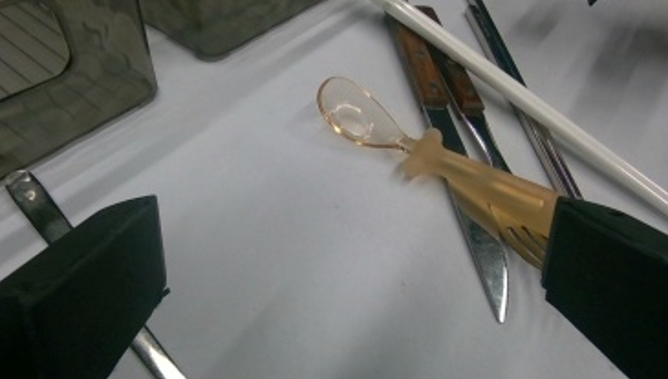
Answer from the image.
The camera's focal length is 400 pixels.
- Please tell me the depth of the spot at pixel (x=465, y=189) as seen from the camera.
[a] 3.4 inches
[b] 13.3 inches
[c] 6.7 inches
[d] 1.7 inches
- [c] 6.7 inches
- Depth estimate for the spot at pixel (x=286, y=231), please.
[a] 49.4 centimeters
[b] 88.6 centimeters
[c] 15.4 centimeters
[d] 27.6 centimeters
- [c] 15.4 centimeters
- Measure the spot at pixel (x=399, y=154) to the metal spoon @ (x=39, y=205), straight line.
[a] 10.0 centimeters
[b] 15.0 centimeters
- [b] 15.0 centimeters
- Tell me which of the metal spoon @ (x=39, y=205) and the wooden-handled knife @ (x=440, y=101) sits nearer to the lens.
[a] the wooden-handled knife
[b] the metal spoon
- [b] the metal spoon
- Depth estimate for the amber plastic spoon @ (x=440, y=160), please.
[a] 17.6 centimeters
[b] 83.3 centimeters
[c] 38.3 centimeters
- [a] 17.6 centimeters
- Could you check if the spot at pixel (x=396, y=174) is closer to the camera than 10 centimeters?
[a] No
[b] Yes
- [a] No
